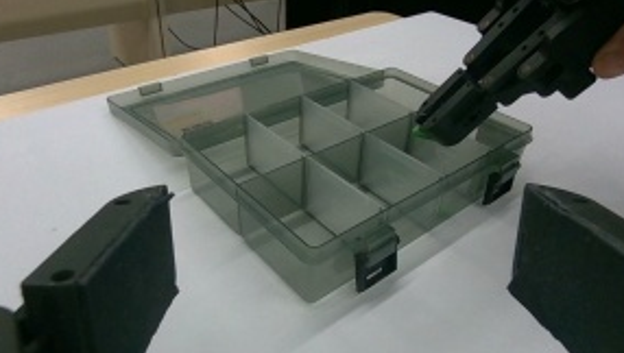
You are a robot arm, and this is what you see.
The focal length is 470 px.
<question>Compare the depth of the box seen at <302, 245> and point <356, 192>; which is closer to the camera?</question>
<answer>The box seen at <302, 245>.</answer>
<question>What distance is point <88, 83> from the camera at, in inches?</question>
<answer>About 19.1 inches.</answer>
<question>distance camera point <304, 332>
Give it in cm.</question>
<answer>About 22.7 centimetres.</answer>
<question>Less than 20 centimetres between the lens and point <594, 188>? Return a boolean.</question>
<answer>False</answer>
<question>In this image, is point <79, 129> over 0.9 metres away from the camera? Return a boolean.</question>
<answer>False</answer>
